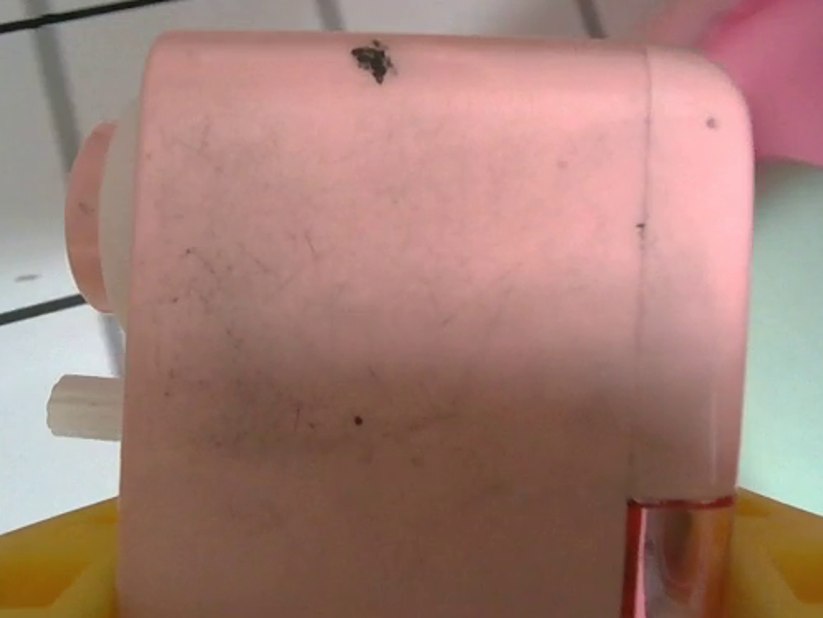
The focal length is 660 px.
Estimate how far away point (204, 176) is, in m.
0.064
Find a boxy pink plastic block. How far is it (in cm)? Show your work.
Position in the image: (409, 340)
Edge pixels: (126, 352), (745, 352)
Apparent span = 745 - 126 = 619 px
Real span ~ 6.2 cm
Depth = focal length * real span / apparent span = 660 * 6.2 / 619 = 6.6 cm
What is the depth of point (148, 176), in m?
0.064
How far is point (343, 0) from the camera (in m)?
0.244
